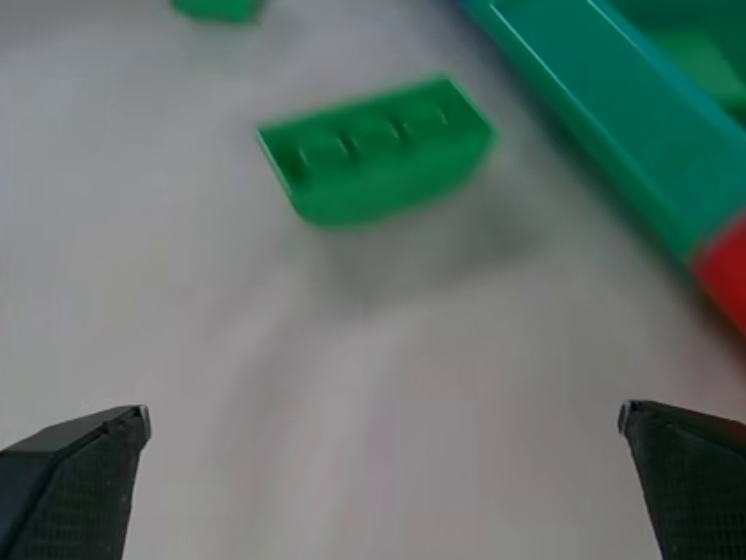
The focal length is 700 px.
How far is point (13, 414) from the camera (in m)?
0.18
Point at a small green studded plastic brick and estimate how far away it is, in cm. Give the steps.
Location: (366, 159)
Edges: (281, 183), (490, 125)
Apparent span = √((490 − 281)² + (183 − 125)²) = 217 px
Physical span ≈ 6.0 cm
Depth = focal length × physical span / apparent span = 700 × 6.0 / 217 = 19.4 cm
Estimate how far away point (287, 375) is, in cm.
18.8
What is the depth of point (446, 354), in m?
0.19
